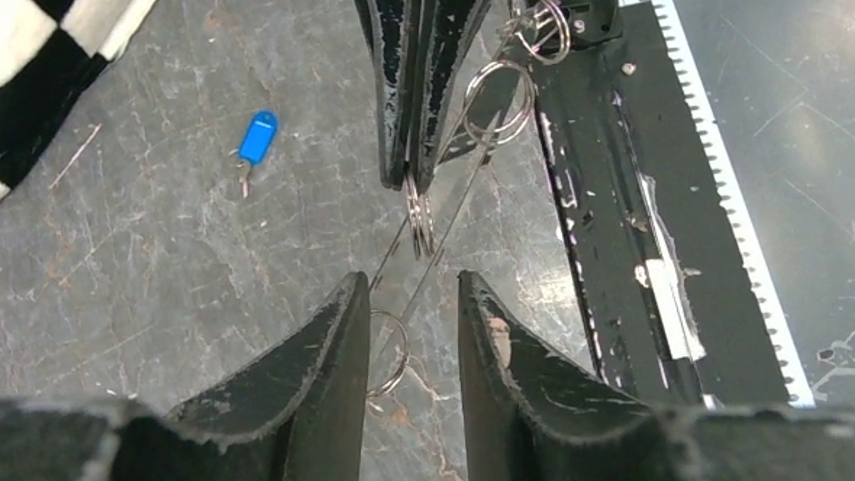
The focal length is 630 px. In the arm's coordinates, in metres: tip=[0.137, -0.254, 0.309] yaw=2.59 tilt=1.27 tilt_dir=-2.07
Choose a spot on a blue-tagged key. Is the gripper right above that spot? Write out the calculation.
Blue-tagged key: at (263, 126)
Going straight down, the gripper lands at: (488, 399)
Gap right in the image ≈ -0.176 m
Gap up in the image ≈ 0.219 m
Image right, in the arm's axes = (cos(yaw), sin(yaw)) = (cos(2.59), sin(2.59)) = (-0.852, 0.524)
Image up, in the arm's axes = (-sin(yaw), cos(yaw)) = (-0.524, -0.852)
Move = gap right × image right + gap up × image up = -0.176 × (-0.852, 0.524) + 0.219 × (-0.524, -0.852) = (0.035, -0.279) m
Target = tip + move = (0.137, -0.254) + (0.035, -0.279) = (0.172, -0.533) m
Length of the move = √(0.035² + (-0.279)²) = 0.281 m
Lined up (within 0.02 m)? 0.281 ≥ 0.02, so no
